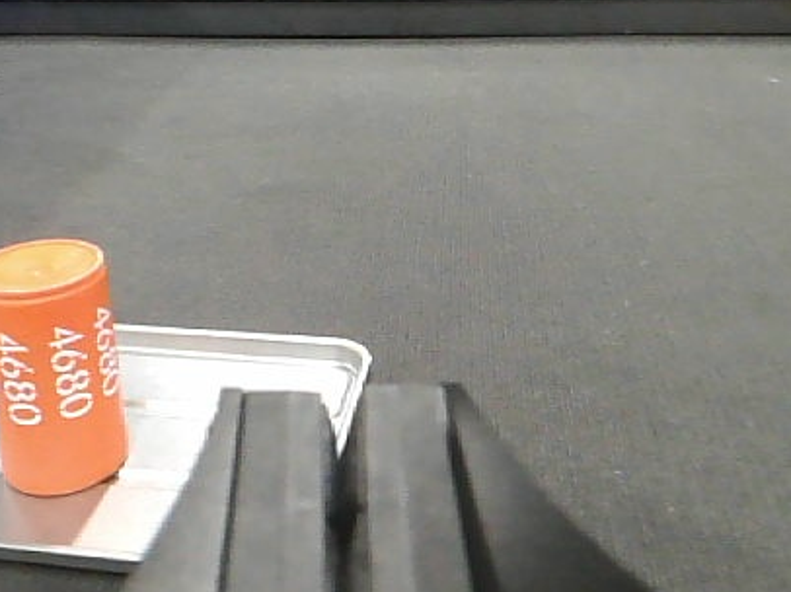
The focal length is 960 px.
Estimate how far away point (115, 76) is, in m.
0.90
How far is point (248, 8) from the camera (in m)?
1.03
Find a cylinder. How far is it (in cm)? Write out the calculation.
Pixel: (49, 367)
Endpoints: (33, 242), (64, 495)
Size in the image = √((64 − 33)² + (495 − 242)²) = 255 px
Real size ≈ 9.0 cm
Distance = focal length × real size / size in the image = 960 × 9.0 / 255 = 33.9 cm
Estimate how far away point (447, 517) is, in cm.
8.8
